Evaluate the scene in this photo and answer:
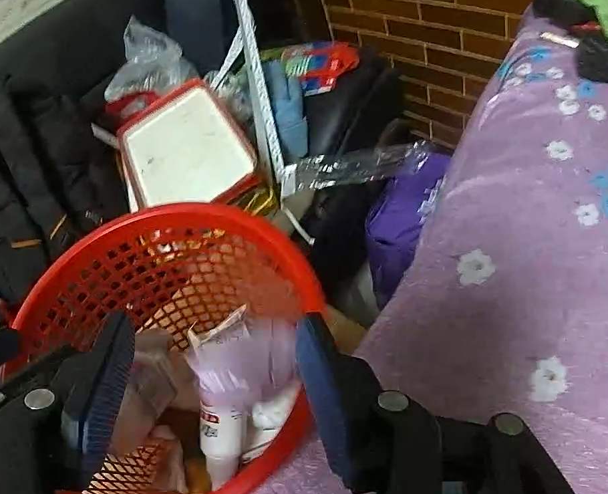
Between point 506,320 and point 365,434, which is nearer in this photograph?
point 365,434

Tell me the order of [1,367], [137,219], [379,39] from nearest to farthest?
[1,367] < [137,219] < [379,39]

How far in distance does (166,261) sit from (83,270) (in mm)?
62

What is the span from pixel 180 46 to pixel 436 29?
57.8cm

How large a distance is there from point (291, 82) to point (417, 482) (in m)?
0.871

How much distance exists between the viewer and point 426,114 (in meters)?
0.956

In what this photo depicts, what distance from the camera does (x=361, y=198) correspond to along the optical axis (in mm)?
866

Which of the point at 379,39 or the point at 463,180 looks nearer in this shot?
the point at 463,180

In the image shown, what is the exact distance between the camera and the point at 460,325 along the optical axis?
0.699ft

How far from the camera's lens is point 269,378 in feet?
0.819

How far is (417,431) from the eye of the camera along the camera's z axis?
7.3 cm

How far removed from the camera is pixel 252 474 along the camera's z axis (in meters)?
0.156

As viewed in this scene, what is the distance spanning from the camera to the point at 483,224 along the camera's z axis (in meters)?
0.250

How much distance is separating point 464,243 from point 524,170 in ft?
0.276

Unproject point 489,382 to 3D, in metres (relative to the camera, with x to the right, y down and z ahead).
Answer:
(0.099, 0.070, 0.190)

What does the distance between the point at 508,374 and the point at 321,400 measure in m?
0.146

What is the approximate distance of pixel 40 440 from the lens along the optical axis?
58 millimetres

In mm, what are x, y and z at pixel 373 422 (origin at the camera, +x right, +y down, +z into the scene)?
(16, 36, 79)

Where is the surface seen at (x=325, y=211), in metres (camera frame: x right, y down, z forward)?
(0.040, -0.065, 0.760)

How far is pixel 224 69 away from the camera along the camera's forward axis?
776 mm

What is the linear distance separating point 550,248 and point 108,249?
0.981ft

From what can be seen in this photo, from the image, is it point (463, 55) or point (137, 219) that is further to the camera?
point (463, 55)

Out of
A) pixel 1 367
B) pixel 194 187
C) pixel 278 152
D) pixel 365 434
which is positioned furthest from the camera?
pixel 278 152
